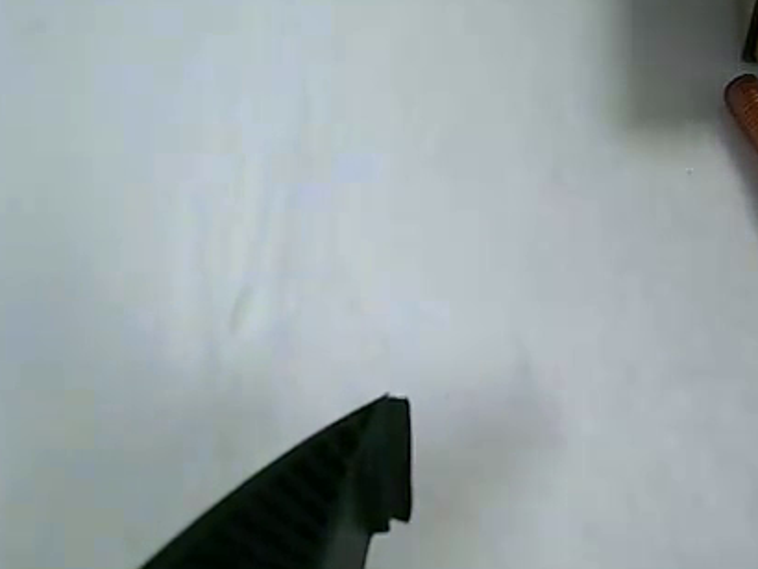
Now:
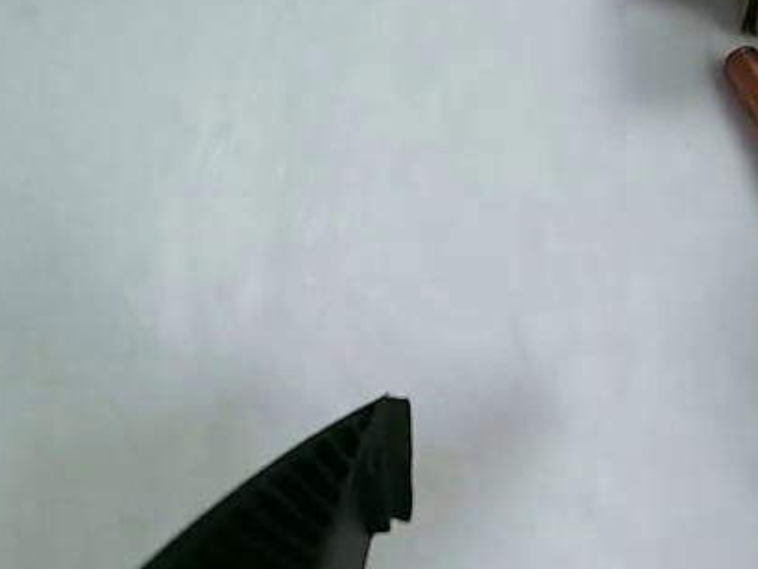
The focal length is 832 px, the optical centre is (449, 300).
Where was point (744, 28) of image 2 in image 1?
[744, 56]
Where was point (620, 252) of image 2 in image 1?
[623, 278]
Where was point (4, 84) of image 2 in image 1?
[19, 110]
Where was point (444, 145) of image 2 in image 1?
[450, 171]
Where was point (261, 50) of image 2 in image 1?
[271, 79]
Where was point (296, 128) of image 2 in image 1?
[305, 154]
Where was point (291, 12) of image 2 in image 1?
[300, 41]
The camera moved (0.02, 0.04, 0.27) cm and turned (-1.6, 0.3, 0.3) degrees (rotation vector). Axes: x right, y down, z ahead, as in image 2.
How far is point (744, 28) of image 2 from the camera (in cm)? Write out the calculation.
In image 1: (744, 56)
Lens distortion: small
With the camera's turn undone = (744, 56) rotated by (1.6, -0.3, -0.3) degrees = (740, 29)
Parallax in x = 740 − 744 = -4 px, too small to triangulate
Depth ≈ 21.8 cm
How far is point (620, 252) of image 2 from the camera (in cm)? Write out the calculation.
In image 1: (623, 278)
Lens distortion: small
With the camera's turn undone = (623, 278) rotated by (1.6, -0.3, -0.3) degrees = (618, 254)
Parallax in x = 618 − 620 = -2 px, too small to triangulate
Depth ≈ 20.0 cm
